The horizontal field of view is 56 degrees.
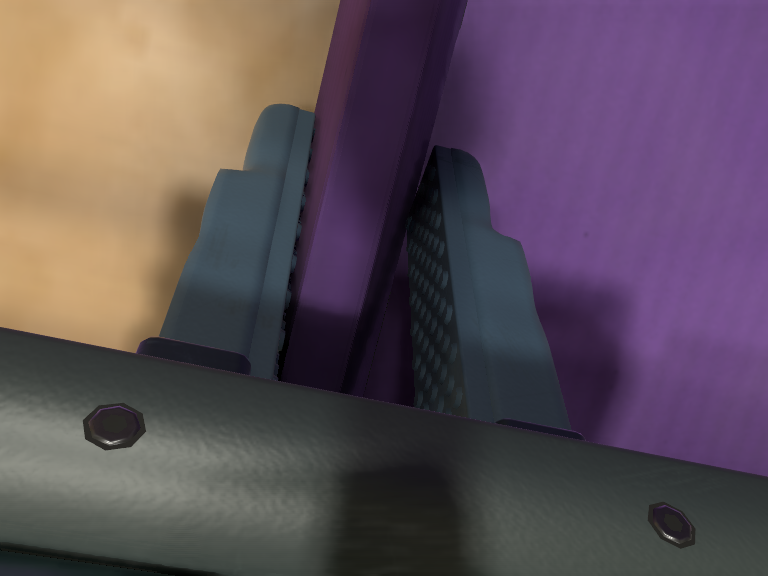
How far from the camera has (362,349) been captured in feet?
0.387

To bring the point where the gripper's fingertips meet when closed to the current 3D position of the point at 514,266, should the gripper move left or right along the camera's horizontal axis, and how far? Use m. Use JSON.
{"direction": "right", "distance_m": 0.026}

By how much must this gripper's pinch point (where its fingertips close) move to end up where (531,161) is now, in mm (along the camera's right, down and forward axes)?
(40, -6, 26)

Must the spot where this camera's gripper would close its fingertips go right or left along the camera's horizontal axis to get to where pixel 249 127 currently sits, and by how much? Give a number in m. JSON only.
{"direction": "left", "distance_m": 0.027}

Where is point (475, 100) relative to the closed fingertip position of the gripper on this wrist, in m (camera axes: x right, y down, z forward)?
(0.026, -0.020, 0.021)

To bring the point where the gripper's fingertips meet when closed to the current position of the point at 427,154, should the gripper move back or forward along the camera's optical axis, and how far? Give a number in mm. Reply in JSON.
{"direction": "forward", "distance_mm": 22}

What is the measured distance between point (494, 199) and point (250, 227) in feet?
0.285

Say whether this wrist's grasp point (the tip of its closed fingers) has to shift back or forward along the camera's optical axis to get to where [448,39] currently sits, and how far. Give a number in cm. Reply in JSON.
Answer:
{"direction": "back", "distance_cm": 2.5}

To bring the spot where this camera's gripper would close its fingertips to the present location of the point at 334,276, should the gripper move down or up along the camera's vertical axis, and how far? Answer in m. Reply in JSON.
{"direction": "down", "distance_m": 0.023}

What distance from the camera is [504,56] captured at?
6.71 inches

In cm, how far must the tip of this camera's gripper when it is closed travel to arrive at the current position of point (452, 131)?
3.3

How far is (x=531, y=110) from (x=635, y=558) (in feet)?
0.427

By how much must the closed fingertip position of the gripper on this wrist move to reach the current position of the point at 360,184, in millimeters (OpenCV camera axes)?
(1, 11, -57)

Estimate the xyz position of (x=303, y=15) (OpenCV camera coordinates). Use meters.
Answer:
(-0.018, -0.062, 0.164)

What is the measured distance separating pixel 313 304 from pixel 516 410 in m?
0.030

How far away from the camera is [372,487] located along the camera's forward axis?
0.061 m

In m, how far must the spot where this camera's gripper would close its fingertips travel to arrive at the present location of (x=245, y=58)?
0.041

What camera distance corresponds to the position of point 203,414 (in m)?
0.062

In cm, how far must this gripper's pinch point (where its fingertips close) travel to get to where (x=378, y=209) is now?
5.8

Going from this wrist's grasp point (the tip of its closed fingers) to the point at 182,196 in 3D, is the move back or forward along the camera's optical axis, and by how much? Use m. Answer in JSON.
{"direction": "forward", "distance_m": 0.018}
